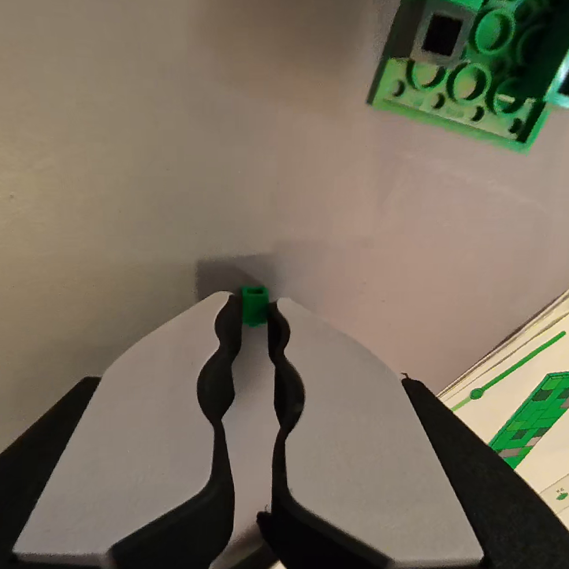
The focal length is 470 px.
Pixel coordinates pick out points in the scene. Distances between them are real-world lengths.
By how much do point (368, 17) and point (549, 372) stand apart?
0.133 meters

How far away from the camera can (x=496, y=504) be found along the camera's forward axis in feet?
0.226

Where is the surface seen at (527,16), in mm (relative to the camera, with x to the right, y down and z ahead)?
(40, -44, 88)

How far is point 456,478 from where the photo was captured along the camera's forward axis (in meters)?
0.073

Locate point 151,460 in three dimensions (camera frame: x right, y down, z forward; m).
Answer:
(-0.022, 0.030, 0.072)

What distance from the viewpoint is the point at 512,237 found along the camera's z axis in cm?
15.6

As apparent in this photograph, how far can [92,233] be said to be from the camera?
0.135 metres

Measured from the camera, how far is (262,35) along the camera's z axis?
127 millimetres

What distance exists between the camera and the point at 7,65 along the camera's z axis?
0.119 metres

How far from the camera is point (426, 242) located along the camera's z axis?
0.152m

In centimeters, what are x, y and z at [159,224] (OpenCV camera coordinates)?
(-3.8, -1.6, 13.7)

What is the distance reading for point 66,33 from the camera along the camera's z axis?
120mm

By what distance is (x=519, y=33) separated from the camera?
0.088 meters
